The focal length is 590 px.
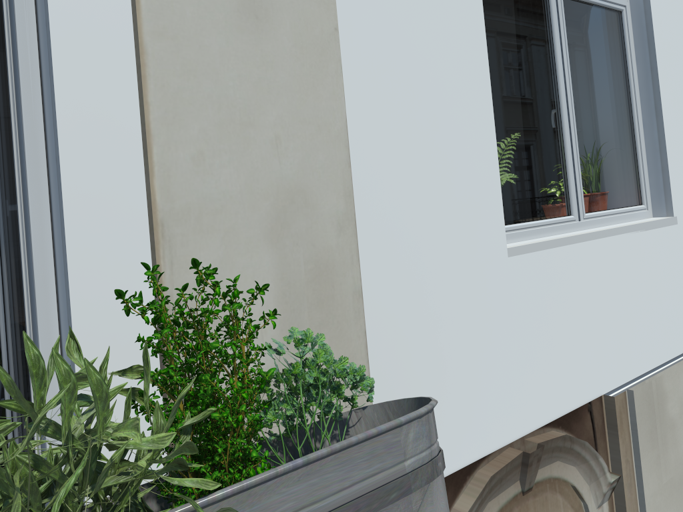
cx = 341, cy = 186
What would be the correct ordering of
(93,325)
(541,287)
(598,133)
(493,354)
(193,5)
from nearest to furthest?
(93,325), (193,5), (493,354), (541,287), (598,133)

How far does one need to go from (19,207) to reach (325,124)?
873mm

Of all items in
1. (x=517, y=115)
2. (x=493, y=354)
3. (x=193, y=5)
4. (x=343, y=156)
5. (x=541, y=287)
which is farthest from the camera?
(x=517, y=115)

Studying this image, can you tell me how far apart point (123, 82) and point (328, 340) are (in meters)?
0.92

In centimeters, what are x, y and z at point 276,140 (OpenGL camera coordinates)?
(-19, 13, -169)

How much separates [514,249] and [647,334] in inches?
47.3

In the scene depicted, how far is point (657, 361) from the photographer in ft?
10.3

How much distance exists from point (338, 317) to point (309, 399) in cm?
111

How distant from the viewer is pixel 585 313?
2.76 m

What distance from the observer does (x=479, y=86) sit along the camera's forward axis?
2.42m

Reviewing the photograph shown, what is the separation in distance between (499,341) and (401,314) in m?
0.56

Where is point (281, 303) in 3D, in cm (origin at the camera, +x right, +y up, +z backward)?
(-17, -33, -166)

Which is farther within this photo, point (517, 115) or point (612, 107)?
point (612, 107)

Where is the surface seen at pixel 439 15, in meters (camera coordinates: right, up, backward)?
(0.38, 0.67, -2.30)

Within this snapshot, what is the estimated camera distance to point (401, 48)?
2.16m

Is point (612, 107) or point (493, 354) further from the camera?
point (612, 107)

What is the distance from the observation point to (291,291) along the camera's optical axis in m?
1.68

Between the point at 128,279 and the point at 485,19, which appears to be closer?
the point at 128,279

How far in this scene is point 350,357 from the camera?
1.79 m

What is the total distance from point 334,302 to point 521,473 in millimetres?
1194

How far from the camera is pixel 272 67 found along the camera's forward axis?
1.70m

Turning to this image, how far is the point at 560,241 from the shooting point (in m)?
2.68

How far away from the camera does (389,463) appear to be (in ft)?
1.91
